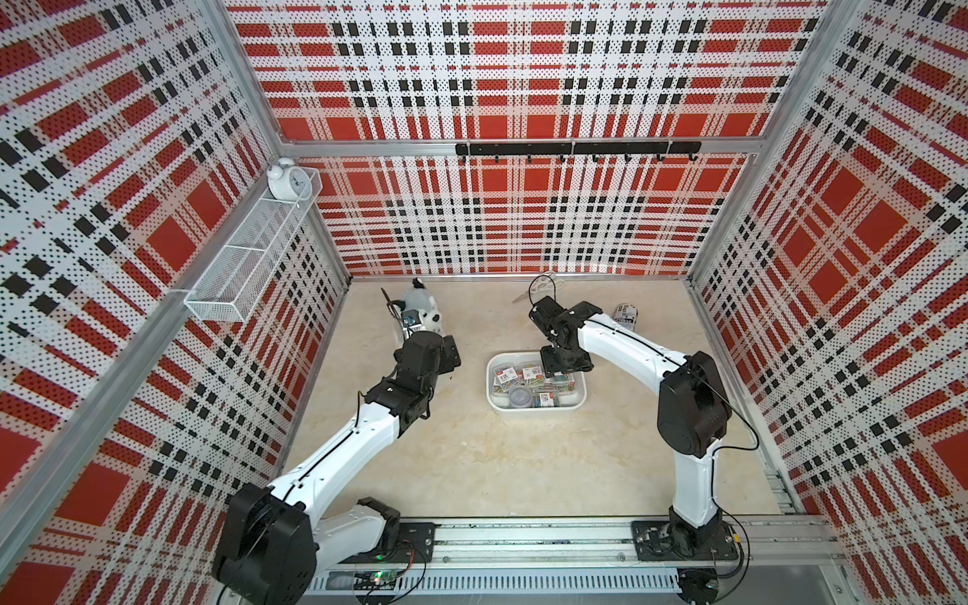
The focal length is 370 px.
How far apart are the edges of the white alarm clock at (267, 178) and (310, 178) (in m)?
0.089
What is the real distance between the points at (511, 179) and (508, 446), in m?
0.699
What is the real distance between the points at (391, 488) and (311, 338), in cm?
51.5
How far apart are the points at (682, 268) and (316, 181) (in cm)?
113.9
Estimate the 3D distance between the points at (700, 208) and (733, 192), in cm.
9.0
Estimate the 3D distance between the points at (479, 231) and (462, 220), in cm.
6.6
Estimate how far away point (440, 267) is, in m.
1.275
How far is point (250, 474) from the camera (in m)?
0.816
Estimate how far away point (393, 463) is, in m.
0.853
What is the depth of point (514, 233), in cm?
117.3
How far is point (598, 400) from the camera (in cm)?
93.8
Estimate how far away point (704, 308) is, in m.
1.212
